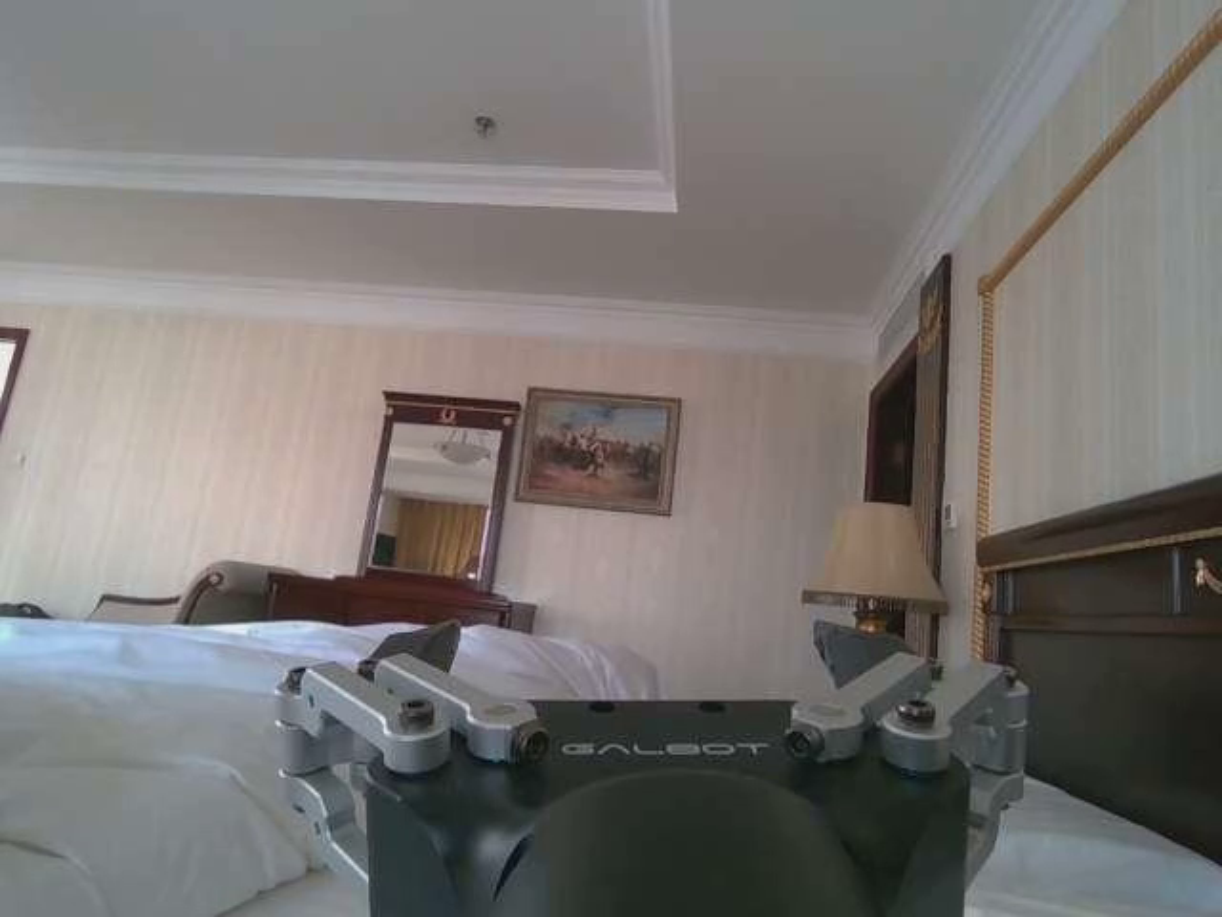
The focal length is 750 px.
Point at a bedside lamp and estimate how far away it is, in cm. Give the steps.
Pixel: (875, 572)
Edge pixels: (807, 589), (921, 550)
Span in the image = sqrt((921 - 807)^2 + (589 - 550)^2) = 120 px
True span: about 35.7 cm
Depth = focal length * true span / span in the image = 750 * 35.7 / 120 = 223.1 cm
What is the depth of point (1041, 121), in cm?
191.6
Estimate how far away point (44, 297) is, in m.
4.395
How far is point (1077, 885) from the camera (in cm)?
85.9
